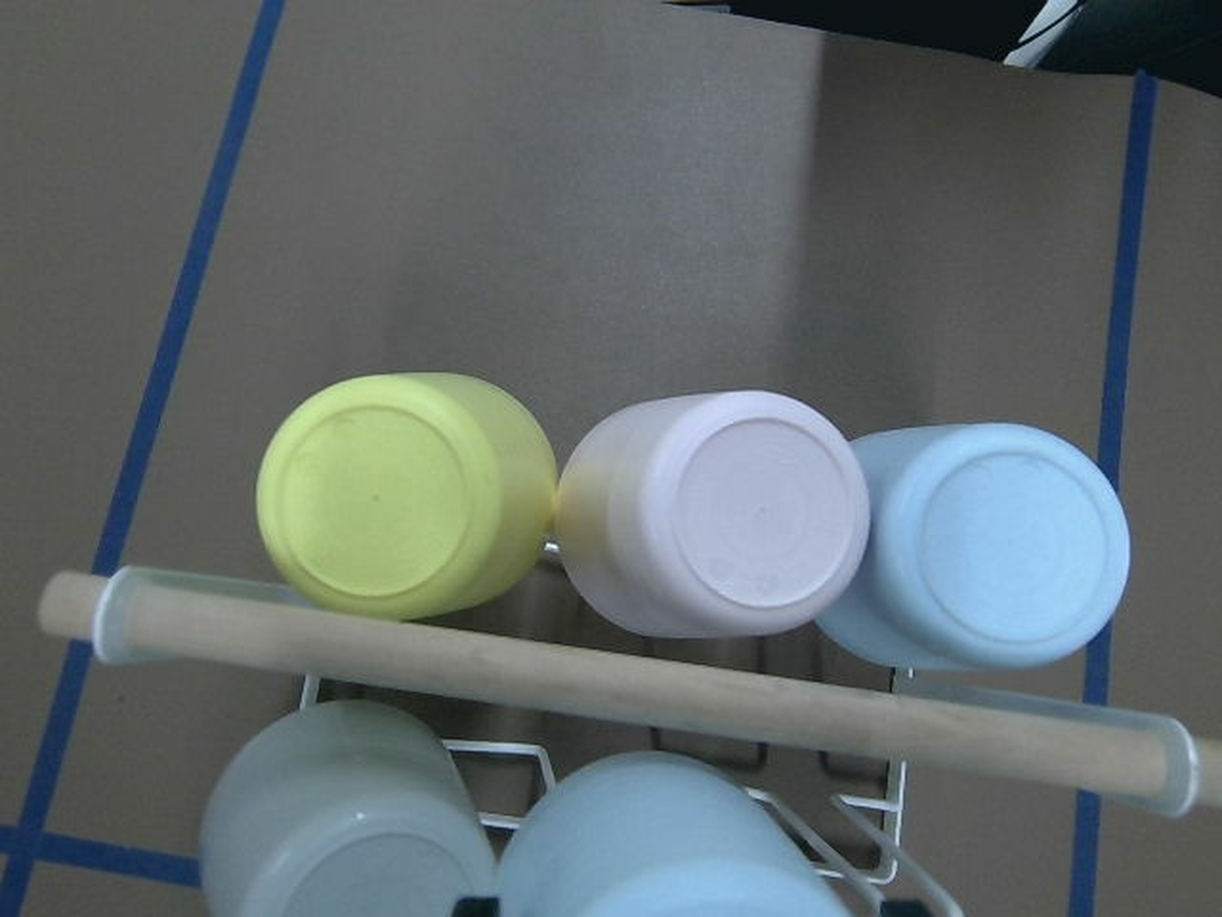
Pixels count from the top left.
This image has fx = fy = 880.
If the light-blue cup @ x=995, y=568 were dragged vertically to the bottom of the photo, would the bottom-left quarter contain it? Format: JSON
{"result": "no"}
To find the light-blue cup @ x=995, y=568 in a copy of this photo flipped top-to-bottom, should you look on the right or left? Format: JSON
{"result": "right"}
